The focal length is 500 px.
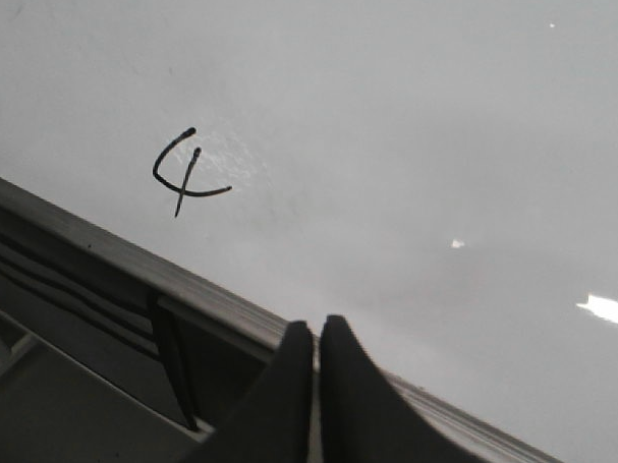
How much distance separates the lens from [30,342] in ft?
3.903

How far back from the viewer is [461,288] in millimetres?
268

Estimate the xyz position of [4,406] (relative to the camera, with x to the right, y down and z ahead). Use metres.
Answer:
(-0.691, 0.397, 1.164)

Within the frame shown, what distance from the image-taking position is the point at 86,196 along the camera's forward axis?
0.367 meters

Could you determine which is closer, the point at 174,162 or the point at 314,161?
the point at 314,161

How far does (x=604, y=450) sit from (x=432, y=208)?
0.145 meters

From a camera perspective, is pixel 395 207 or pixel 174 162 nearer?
pixel 395 207

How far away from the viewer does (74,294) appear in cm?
55.4

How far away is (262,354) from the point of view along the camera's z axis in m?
0.434

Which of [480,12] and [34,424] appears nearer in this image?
[480,12]

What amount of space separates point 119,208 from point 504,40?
0.880 feet

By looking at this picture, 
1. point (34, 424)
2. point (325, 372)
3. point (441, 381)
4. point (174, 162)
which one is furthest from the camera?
point (34, 424)

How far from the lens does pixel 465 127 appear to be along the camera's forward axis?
0.263m

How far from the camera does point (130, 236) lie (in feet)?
1.162

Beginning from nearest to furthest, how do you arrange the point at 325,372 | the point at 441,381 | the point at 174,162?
1. the point at 325,372
2. the point at 441,381
3. the point at 174,162

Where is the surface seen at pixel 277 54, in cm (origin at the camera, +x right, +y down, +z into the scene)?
(-1.9, -10.8, 30.4)

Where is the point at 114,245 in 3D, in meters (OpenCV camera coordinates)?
(-0.137, 0.010, 0.356)

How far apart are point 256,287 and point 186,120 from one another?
120mm

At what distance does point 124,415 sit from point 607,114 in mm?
1168

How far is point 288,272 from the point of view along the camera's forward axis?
1.012 feet

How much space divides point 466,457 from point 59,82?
1.293 feet

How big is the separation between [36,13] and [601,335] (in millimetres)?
430

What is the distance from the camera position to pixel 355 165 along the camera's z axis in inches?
11.35
